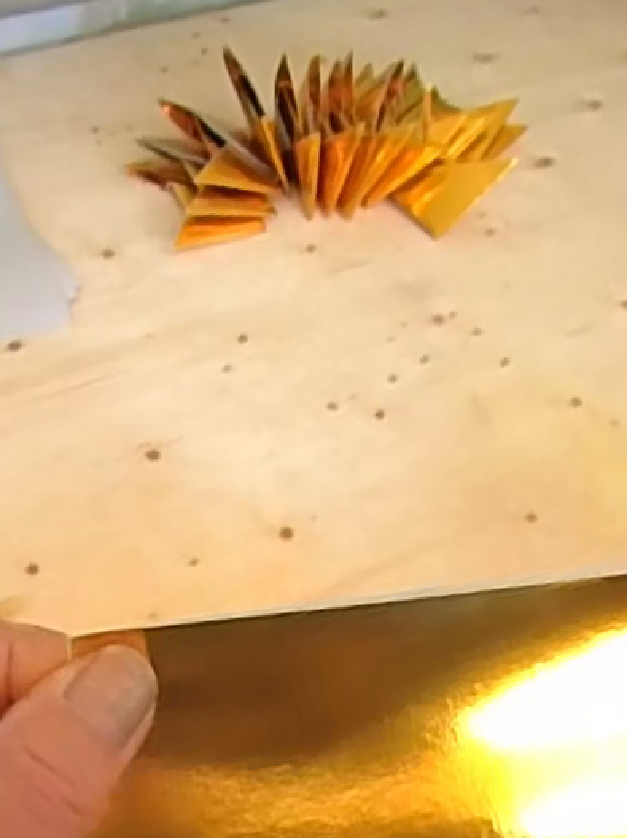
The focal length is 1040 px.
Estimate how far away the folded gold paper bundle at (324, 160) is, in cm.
76.3
